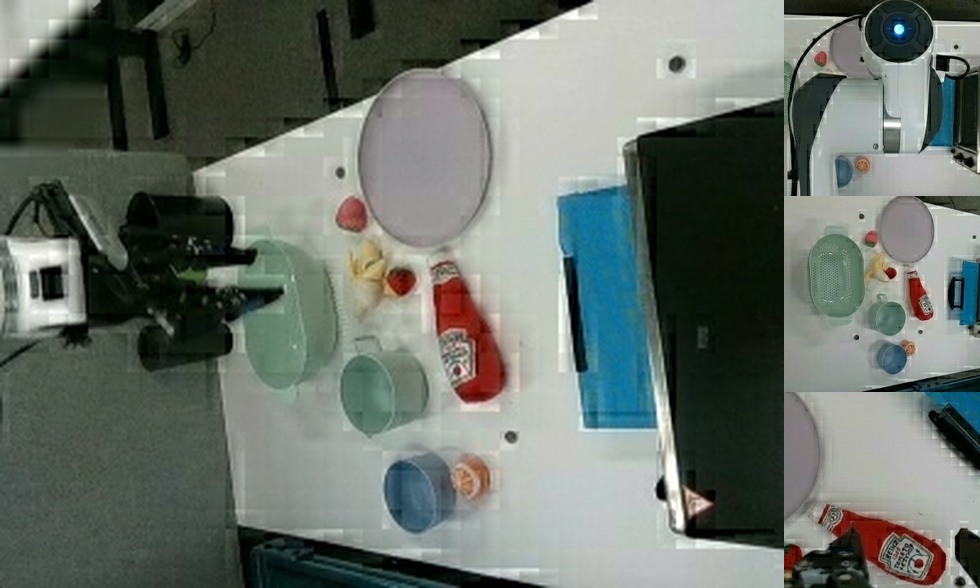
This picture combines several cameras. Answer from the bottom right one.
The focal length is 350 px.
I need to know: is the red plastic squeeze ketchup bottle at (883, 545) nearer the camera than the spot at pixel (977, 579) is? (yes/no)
no
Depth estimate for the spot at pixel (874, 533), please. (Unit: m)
0.504 m
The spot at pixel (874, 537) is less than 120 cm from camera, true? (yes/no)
yes
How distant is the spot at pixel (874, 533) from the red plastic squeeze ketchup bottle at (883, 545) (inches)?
0.8 in
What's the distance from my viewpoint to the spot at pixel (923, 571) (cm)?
50.7 cm
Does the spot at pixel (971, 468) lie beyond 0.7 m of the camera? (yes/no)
no
